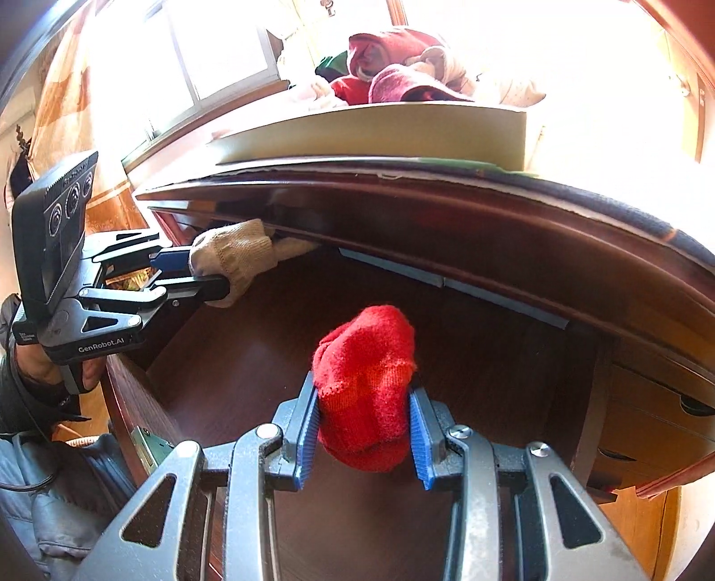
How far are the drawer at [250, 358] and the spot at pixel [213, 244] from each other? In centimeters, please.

11.4 cm.

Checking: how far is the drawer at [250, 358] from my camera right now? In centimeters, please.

24.8 cm.

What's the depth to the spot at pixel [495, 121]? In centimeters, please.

8.4 cm.

